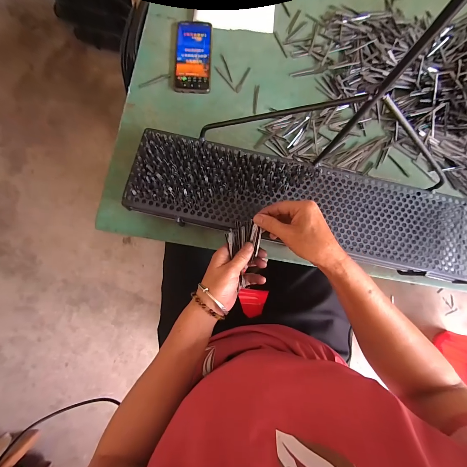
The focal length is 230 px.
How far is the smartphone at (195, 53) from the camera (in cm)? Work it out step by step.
Opposite edges: (194, 21), (191, 92)
Real size across the line of sight ≈ 15.1 cm
Size in pixels = √((194 − 191)² + (92 − 21)²) = 71 px
Depth = focal length × real size ÷ size in pixels = 230 × 15.1 ÷ 71 = 48.9 cm
